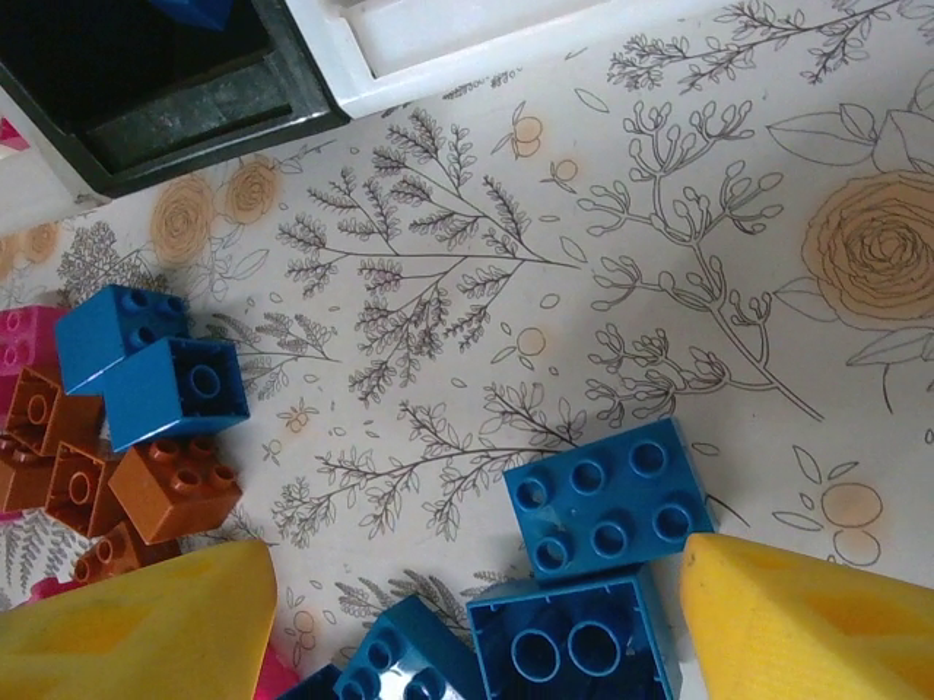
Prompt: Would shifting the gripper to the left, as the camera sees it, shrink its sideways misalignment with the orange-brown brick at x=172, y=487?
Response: yes

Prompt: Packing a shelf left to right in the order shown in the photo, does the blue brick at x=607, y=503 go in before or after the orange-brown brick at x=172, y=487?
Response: after

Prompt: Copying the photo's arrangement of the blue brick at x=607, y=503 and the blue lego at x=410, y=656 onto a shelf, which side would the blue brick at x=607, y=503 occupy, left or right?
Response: right

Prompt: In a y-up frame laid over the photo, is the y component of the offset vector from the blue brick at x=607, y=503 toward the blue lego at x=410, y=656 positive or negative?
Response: negative

